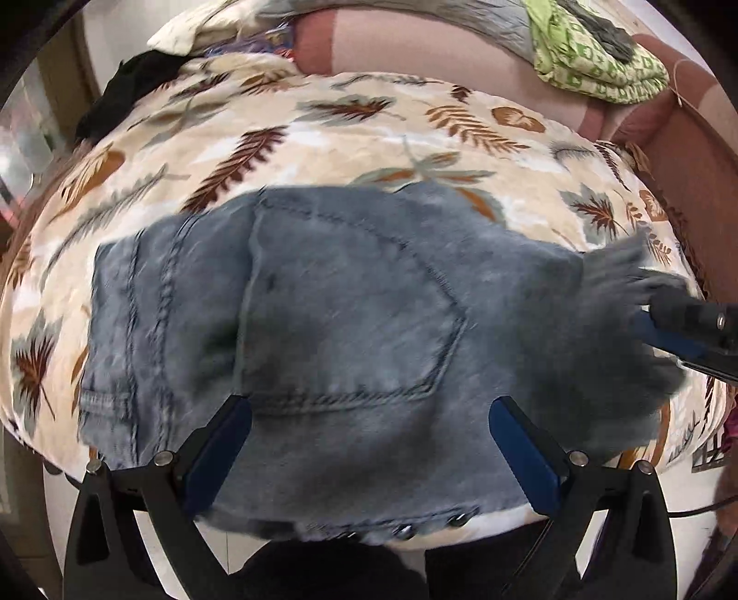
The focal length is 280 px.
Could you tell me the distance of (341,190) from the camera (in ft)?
0.574

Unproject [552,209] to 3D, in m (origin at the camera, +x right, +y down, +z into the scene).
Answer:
(0.220, -0.128, 0.266)

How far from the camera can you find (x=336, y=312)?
0.141 metres

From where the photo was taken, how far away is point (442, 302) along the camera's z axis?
0.168 m

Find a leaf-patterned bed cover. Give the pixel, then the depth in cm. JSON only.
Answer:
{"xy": [322, 129], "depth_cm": 28.5}

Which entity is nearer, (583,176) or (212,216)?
(212,216)

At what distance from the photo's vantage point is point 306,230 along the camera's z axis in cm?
14.7

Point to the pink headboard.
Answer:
(415, 50)

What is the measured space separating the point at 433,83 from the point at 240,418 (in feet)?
2.147

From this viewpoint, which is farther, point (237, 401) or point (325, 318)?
point (325, 318)

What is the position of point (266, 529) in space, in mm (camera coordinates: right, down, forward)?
(-54, 112, 112)

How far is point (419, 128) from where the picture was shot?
309 mm

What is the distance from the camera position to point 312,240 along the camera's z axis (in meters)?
0.147

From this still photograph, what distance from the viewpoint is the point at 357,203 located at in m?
0.171

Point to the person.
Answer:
[322,573]

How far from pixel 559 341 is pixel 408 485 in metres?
0.138

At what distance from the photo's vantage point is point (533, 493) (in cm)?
6.3

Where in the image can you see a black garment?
(134, 78)

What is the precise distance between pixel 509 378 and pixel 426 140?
0.290 meters

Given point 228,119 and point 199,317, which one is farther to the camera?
point 228,119

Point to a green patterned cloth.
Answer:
(595, 60)

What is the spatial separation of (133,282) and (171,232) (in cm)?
3.9
